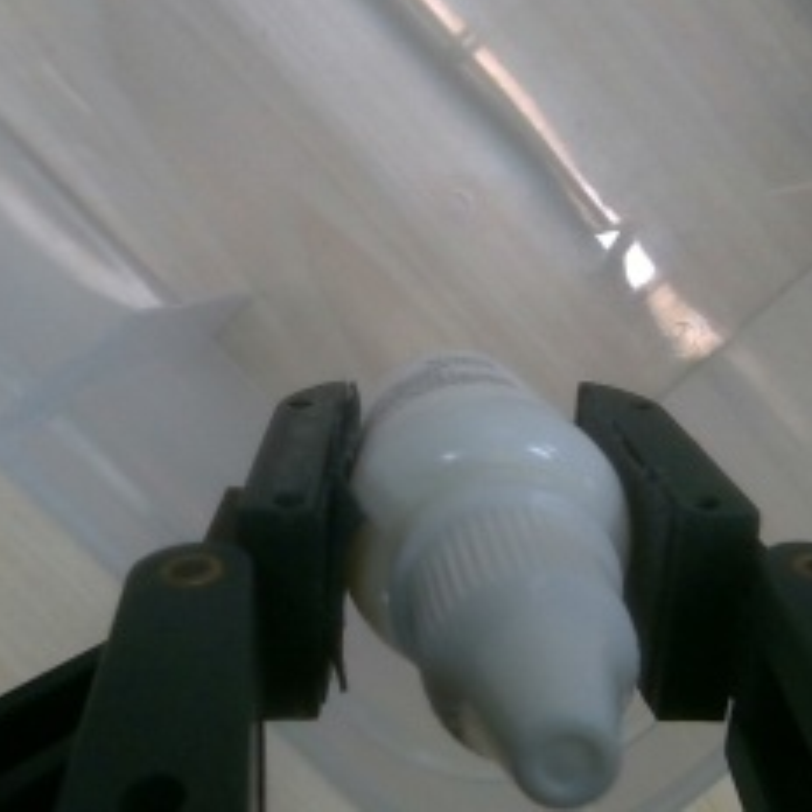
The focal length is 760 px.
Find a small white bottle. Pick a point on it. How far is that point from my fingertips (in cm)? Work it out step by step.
Where the fingertips would meet: at (450, 436), depth ≈ 11.2 cm
Small white bottle: at (491, 540), depth ≈ 7.1 cm
Ahead = object depth − fingertip depth = 7.1 − 11.2 = -4.1 cm
Right of the fingertips ≈ 0.1 cm
Down from the fingertips ≈ 0.7 cm
Straight-line distance = √(ahead² + right² + down²) = √((-4.1)² + 0.1² + 0.7²) = 4.2 cm
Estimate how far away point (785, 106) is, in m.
0.19
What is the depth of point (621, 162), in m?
0.19
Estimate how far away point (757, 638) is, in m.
0.07
